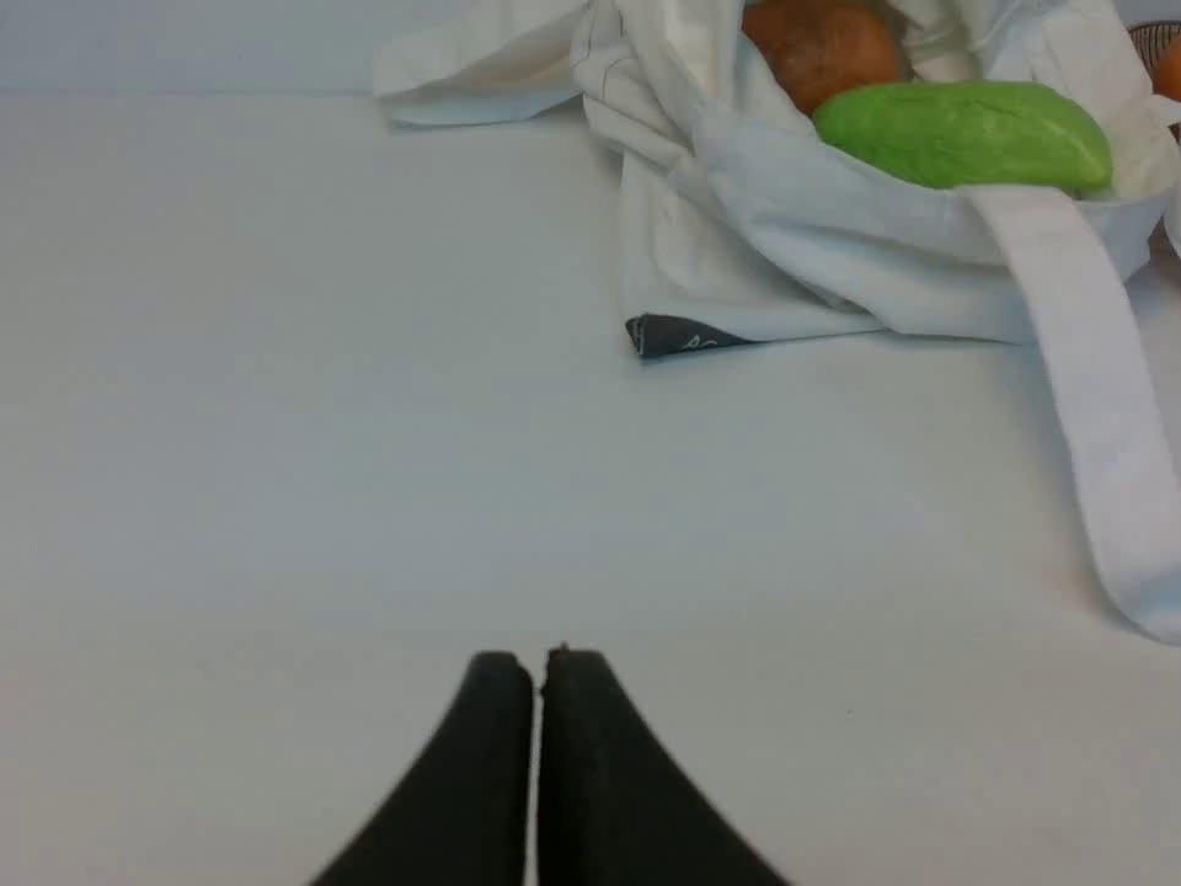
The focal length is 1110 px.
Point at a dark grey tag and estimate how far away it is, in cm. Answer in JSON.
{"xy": [677, 335], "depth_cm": 38.7}
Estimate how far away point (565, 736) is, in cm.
9.5
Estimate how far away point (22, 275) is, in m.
0.429
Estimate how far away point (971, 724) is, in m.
0.279
